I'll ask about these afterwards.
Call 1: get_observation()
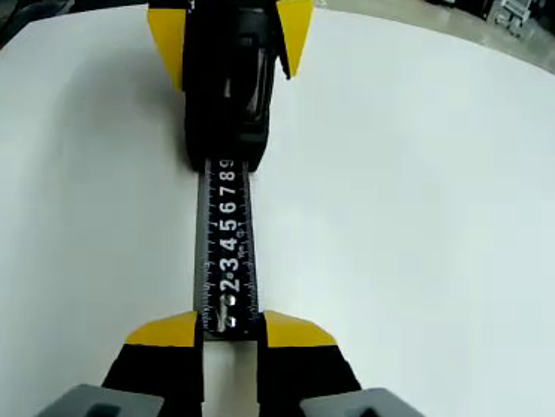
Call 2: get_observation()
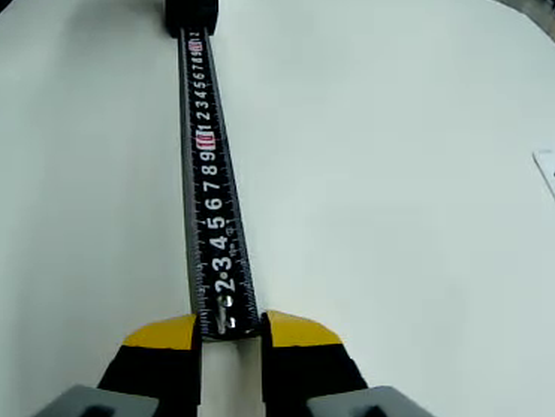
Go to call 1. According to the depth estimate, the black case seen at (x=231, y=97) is 14 centimetres from the camera.
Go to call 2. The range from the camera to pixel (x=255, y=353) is 13 centimetres.
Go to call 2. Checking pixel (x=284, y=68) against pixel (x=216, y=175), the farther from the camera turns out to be pixel (x=284, y=68).
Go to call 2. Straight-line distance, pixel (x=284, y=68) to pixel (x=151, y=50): 11 centimetres.
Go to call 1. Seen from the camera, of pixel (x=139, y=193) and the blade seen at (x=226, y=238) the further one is pixel (x=139, y=193).
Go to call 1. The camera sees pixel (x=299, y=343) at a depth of 9 centimetres.
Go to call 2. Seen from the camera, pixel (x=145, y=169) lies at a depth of 17 centimetres.
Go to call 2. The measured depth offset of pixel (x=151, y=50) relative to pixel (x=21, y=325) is 11 centimetres.
